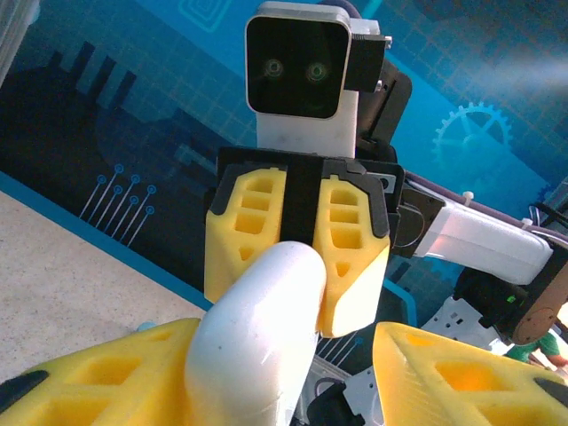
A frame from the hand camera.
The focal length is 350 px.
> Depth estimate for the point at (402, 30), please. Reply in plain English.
Roughly 61 cm.
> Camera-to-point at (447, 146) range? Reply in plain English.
66 cm or so.
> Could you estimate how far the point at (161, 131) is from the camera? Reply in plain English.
Roughly 65 cm from the viewpoint.
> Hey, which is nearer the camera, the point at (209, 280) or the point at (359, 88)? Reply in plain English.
The point at (209, 280) is the nearer one.
